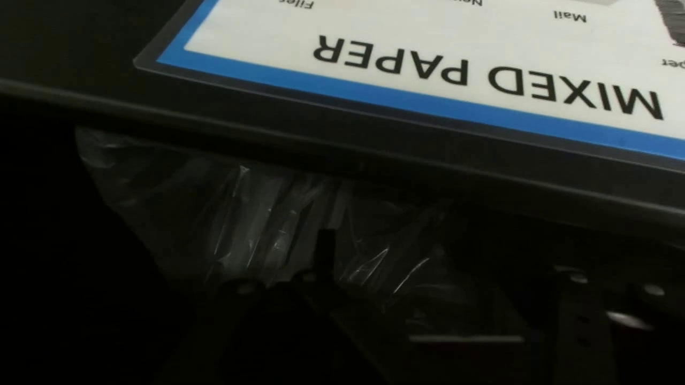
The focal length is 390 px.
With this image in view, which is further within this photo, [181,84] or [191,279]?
[191,279]

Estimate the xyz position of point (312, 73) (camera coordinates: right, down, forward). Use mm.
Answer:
(-13, -50, 163)

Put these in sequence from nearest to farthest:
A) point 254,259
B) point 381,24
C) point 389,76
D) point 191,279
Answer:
point 389,76 < point 381,24 < point 191,279 < point 254,259

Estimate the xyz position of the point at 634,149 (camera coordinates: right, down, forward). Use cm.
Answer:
(11.0, -1.7, 14.9)

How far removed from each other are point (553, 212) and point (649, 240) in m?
0.043

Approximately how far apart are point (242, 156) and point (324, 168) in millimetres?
34

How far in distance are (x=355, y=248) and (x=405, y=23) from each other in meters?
0.372

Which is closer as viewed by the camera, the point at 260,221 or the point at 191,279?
the point at 191,279

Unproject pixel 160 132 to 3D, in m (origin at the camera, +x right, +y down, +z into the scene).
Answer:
(-0.073, -0.025, 0.156)

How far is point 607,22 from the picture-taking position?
0.197m

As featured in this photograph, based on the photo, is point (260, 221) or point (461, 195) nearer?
point (461, 195)

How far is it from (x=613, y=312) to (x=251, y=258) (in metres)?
0.394

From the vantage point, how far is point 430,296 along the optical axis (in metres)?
0.494

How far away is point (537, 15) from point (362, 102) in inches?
4.40

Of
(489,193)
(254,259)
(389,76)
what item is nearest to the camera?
(489,193)

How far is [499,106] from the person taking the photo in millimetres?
158

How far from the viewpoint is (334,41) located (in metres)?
0.175

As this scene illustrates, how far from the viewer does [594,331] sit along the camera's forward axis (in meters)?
0.089

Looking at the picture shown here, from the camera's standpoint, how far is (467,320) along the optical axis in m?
0.480

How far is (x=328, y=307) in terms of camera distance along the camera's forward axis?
3.93 inches

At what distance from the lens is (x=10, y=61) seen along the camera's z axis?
0.514 feet

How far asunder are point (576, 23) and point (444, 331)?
0.379 metres

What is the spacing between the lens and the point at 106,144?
0.722 ft
